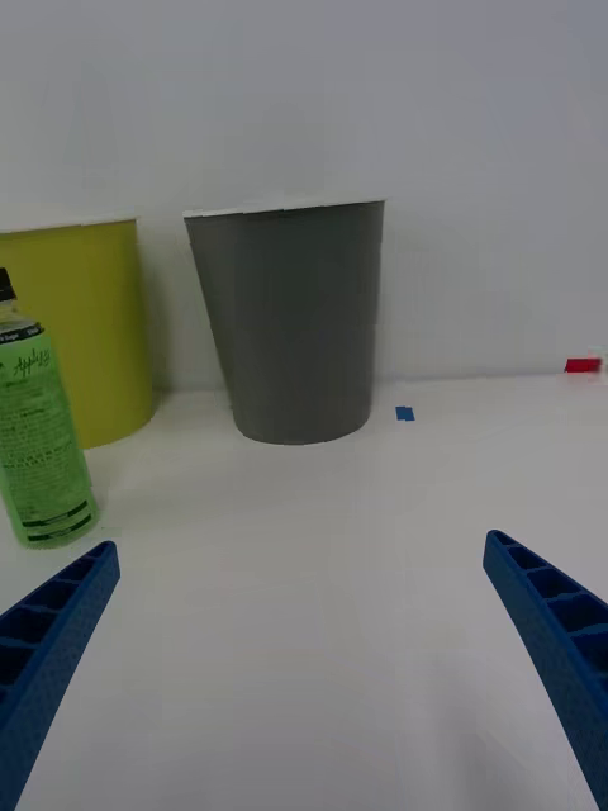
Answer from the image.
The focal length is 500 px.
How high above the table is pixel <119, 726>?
0.000 metres

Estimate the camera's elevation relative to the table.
0.234 metres

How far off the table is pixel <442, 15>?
0.402 metres

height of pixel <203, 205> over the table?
0.238 metres

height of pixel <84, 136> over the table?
0.322 metres

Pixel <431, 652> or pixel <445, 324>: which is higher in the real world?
pixel <445, 324>

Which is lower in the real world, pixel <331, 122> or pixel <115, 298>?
pixel <115, 298>

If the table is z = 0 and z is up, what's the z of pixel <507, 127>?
0.295 metres

